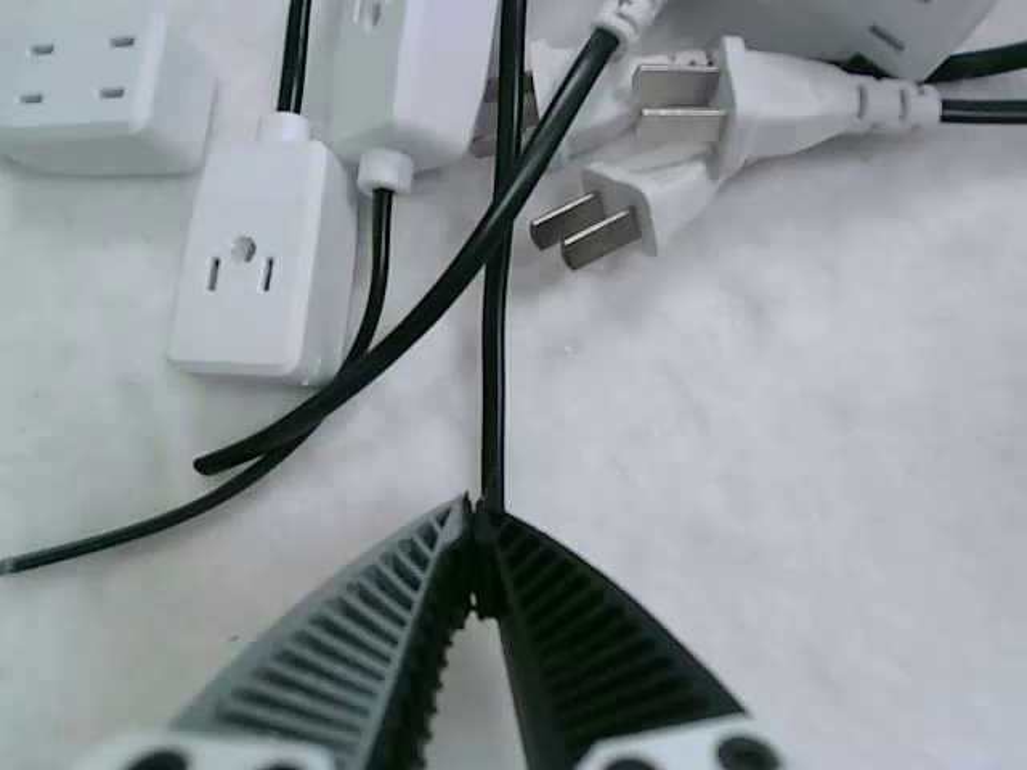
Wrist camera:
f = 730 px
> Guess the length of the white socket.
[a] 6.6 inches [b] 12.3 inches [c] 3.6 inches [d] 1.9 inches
d
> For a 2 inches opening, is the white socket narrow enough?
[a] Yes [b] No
a
